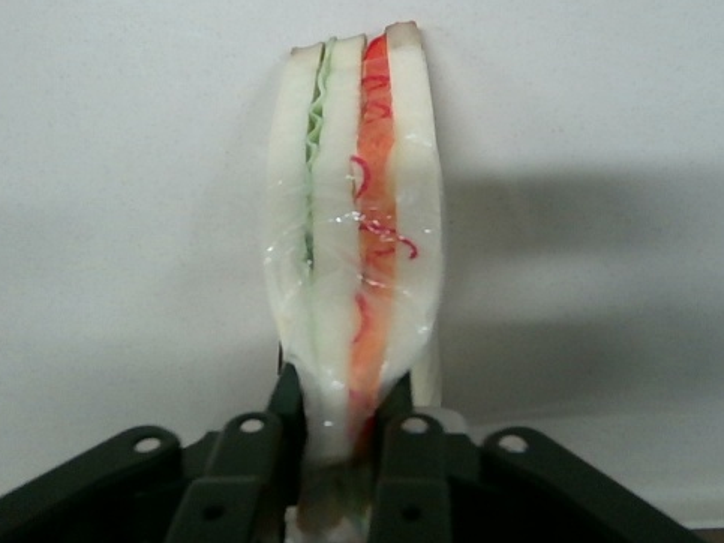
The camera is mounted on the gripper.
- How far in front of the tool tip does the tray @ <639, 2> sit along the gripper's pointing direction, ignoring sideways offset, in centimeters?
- The tray @ <639, 2> is 5.5cm ahead.
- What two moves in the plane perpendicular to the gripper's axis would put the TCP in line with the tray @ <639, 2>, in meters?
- Shift 0.097m right and 0.111m up.
